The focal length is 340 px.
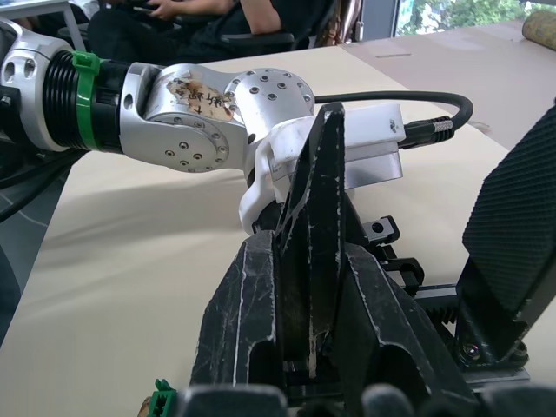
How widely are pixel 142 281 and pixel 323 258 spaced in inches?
6.74

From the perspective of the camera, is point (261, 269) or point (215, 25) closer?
point (261, 269)

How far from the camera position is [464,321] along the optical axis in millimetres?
115

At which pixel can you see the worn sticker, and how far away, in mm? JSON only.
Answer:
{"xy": [199, 91], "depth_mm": 203}

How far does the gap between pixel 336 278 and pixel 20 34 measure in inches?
8.74

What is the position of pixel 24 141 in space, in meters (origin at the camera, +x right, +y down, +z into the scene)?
(-0.152, -0.040, 0.200)

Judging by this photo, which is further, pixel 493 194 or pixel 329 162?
pixel 493 194

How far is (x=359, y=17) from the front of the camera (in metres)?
1.16

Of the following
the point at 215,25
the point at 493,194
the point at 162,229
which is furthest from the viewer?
the point at 215,25

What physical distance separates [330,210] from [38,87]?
192mm

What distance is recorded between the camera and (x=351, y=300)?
0.07 metres

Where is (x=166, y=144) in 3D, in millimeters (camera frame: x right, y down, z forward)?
(-68, -38, 205)

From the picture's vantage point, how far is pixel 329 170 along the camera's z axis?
71mm

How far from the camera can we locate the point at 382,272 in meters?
0.07

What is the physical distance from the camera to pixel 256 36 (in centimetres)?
100.7

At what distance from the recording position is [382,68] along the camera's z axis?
1.585 feet

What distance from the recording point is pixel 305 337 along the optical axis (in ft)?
0.26

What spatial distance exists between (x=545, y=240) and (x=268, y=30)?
1077mm
